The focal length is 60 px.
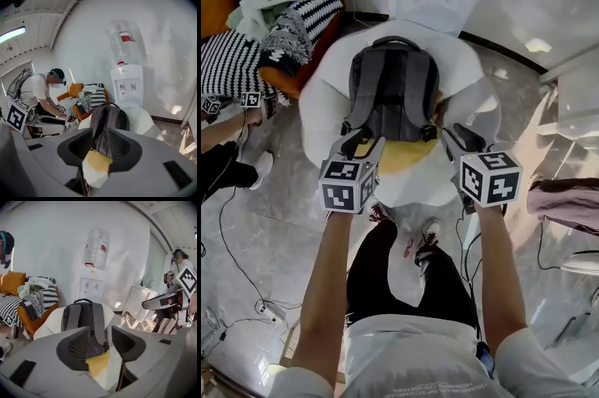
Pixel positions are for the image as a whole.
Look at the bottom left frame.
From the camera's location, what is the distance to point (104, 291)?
39.06 inches

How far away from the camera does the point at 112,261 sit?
795mm

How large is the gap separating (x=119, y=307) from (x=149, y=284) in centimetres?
96.8

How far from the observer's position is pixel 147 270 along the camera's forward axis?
3.358ft

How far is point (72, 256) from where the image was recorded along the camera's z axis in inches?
25.12

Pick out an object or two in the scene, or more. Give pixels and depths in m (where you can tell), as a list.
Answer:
- water dispenser (92, 283)
- backpack (84, 320): 0.324 m

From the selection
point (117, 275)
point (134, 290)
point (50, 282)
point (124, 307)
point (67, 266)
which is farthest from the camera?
point (124, 307)

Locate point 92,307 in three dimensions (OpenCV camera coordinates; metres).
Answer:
(-0.036, 0.046, 0.349)

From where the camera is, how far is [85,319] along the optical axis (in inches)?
12.86

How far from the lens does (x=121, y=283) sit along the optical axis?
100.6cm

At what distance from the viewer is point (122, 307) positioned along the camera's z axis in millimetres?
1272

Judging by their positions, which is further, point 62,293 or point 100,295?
point 62,293

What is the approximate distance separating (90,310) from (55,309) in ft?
1.13

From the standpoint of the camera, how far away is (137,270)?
96.3 centimetres

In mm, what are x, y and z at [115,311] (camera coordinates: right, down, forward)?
(372, 271, 1255)

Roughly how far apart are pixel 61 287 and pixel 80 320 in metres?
0.71

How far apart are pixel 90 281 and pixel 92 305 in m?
0.31

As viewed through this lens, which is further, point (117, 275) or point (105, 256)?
point (117, 275)
